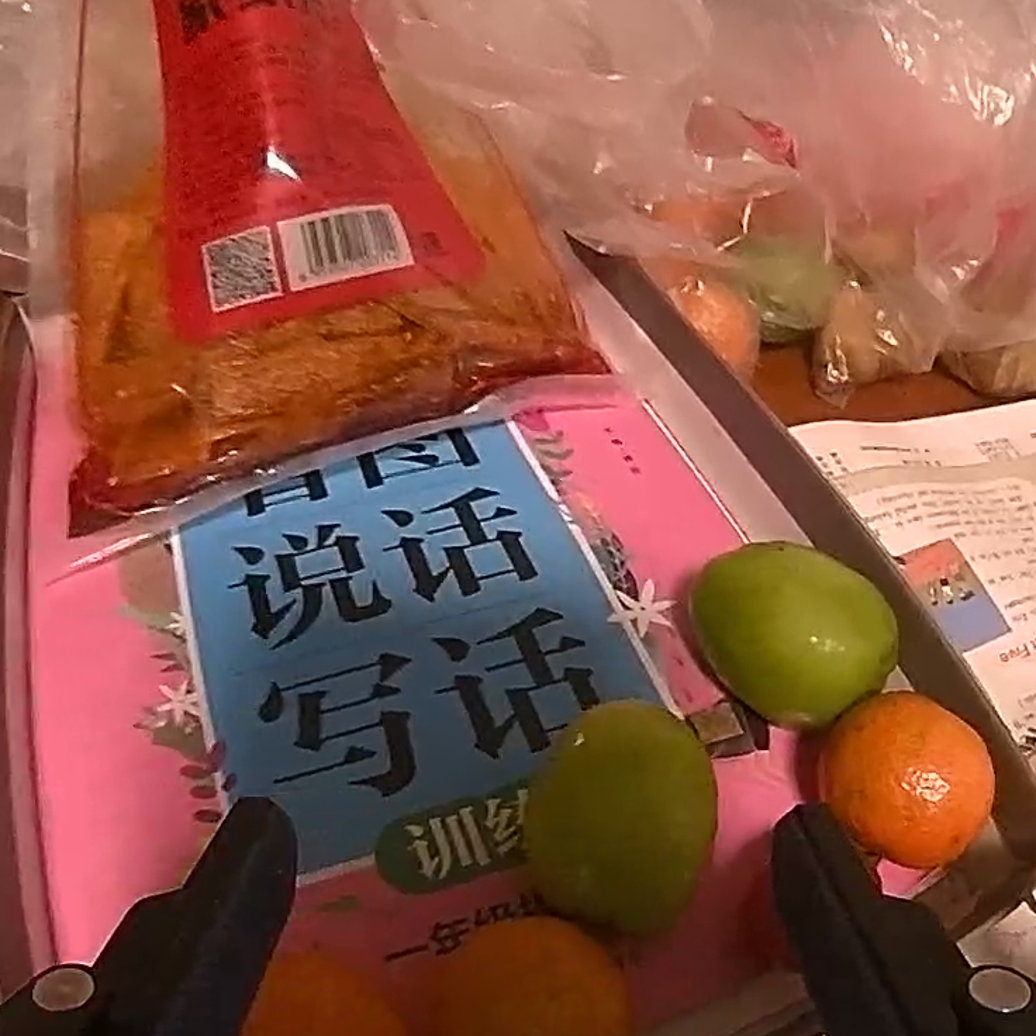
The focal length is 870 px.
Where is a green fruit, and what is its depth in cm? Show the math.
Location: (624, 817)
Edges: (578, 919), (665, 708)
Apparent span = sqrt((665 - 578)^2 + (919 - 708)^2) = 228 px
True span ≈ 4.6 cm
Distance from the camera = focal length * true span / apparent span = 870 * 4.6 / 228 = 17.6 cm
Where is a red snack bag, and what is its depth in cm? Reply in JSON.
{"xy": [279, 190], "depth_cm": 21.8}
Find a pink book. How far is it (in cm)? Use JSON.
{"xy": [110, 697], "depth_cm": 20.3}
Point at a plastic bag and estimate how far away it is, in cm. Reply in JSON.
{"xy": [842, 92], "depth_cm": 23.7}
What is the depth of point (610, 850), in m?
0.159
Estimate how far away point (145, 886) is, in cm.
17.4
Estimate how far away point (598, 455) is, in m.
0.278
